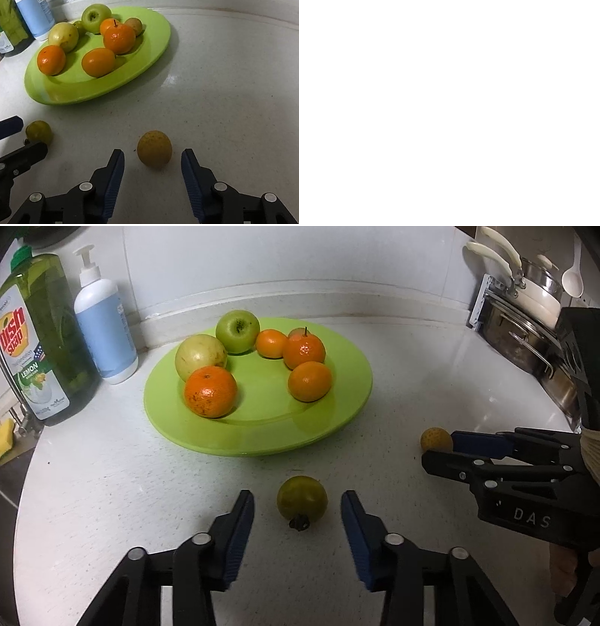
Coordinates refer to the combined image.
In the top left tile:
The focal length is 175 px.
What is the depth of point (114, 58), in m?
0.18
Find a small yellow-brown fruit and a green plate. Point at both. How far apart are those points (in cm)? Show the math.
Small yellow-brown fruit: at (154, 149), depth ≈ 11.6 cm
Green plate: at (150, 53), depth ≈ 18.5 cm
Offset across the image ≈ 8.7 cm
Depth offset = 18.5 - 11.6 = 6.9 cm
Straight-line distance = √(offset across the image² + depth offset²) = √(8.7² + 6.9²) = 11.1 cm
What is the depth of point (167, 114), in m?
0.16
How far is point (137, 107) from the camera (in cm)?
16.7
